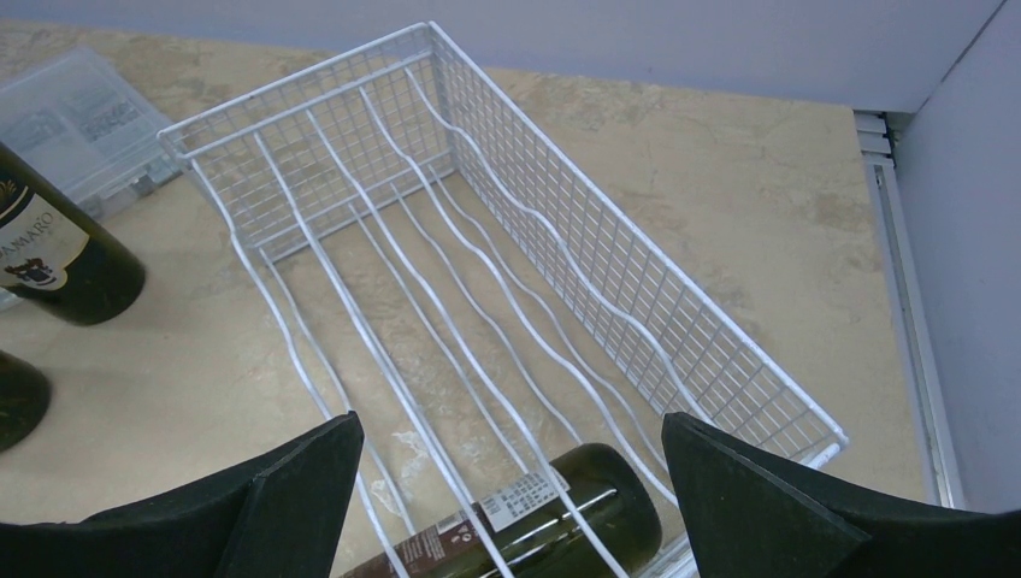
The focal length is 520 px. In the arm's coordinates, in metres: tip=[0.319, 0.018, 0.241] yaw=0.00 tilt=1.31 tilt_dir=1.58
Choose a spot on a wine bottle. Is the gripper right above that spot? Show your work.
Wine bottle: at (69, 267)
Spot straight below the gripper: (524, 513)
Gap right in the image: about -0.333 m
Gap up in the image: about 0.177 m
Image right, in the arm's axes = (cos(yaw), sin(yaw)) = (cos(0.00), sin(0.00)) = (1.000, 0.000)
Image up, in the arm's axes = (-sin(yaw), cos(yaw)) = (0.000, 1.000)
Move = gap right * image right + gap up * image up = -0.333 * (1.000, 0.000) + 0.177 * (0.000, 1.000) = (-0.333, 0.177) m
New position = tip + move = (0.319, 0.018) + (-0.333, 0.177) = (-0.014, 0.195) m
Length of the move = sqrt((-0.333)^2 + 0.177^2) = 0.377 m
Lined up (within 0.02 m)? 0.377 >= 0.02, so no
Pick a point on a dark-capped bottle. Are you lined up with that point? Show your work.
Dark-capped bottle: at (23, 379)
Spot straight below the gripper: (524, 513)
Gap right in the image: about -0.364 m
Gap up in the image: about 0.106 m
Image right, in the arm's axes = (cos(yaw), sin(yaw)) = (cos(0.00), sin(0.00)) = (1.000, 0.000)
Image up, in the arm's axes = (-sin(yaw), cos(yaw)) = (0.000, 1.000)
Move = gap right * image right + gap up * image up = -0.364 * (1.000, 0.000) + 0.106 * (0.000, 1.000) = (-0.364, 0.106) m
New position = tip + move = (0.319, 0.018) + (-0.364, 0.106) = (-0.045, 0.124) m
Length of the move = sqrt((-0.364)^2 + 0.106^2) = 0.379 m
Lined up (within 0.02 m)? 0.379 >= 0.02, so no
